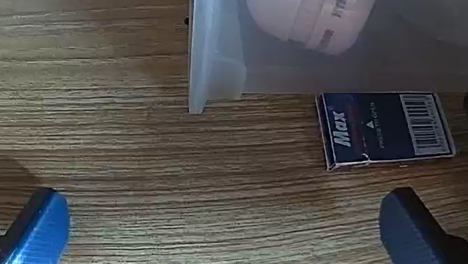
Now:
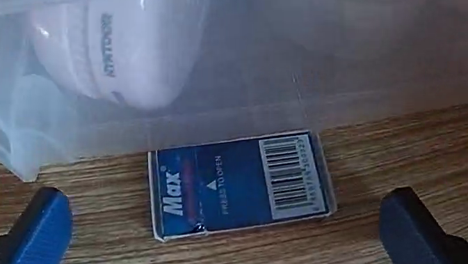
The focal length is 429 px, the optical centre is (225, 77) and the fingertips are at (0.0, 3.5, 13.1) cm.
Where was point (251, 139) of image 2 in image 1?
[392, 92]
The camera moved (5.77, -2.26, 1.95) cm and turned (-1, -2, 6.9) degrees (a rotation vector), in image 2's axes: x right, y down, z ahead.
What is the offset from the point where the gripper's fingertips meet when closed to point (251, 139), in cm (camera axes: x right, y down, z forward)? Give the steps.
Same point in image 1: (392, 92)
Lens distortion: small
With the camera's turn undone = (392, 92) rotated by (1, 2, -6.9) degrees = (410, 63)
Disparity in x = 410 - 251 = 159 px
Pixels from centre = 410 - 225 = 185 px
Depth = (focal length * move right - pixels from centre * move ahead) / disparity = (429 * 5.77 - 185 * 1.95) / 159 = (2475.33 - 360.75) / 159 = 2114.58 / 159 = 13.3 cm
Right of the camera = (x - centre x) * depth / focal length = (251 - 225) * 13.3 / 429 = 0.8 cm
Down from the camera = (y - centre y) * depth / focal length = (139 - 77) * 13.3 / 429 = 1.9 cm
From the fingertips = (right, down, depth) - fingertips = (0.8, 1.9, 13.3) - (0.0, 3.5, 13.1) = (0.8, -1.6, 0.2) cm
If I closed now, would that point be between the fingertips? maybe
